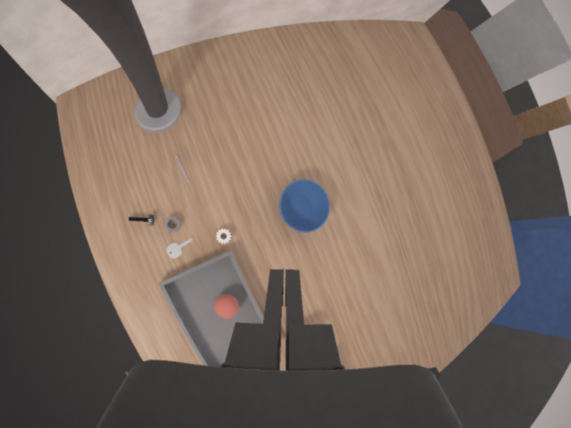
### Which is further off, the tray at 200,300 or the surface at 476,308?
The surface at 476,308

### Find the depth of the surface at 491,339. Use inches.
73 in

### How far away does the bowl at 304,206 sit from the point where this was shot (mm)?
536 mm

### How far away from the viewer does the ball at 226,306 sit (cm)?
44 cm

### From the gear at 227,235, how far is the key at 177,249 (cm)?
10 cm

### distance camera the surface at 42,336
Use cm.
102 cm

